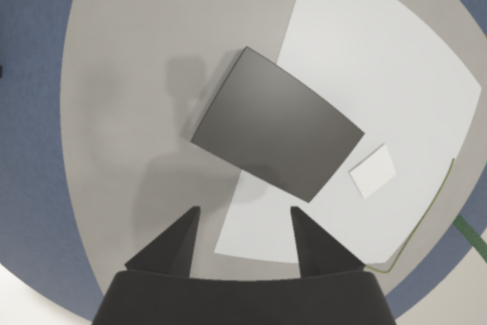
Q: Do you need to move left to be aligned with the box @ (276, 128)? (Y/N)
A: N
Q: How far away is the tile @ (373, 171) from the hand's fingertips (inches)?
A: Looks like 7 in.
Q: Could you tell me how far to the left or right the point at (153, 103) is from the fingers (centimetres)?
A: Around 9 cm to the left.
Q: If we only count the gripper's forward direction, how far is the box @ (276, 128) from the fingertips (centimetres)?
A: Approximately 4 cm.
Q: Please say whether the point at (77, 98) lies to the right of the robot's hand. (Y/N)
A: N
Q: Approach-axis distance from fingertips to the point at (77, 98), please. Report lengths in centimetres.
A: About 6 cm, forward only.
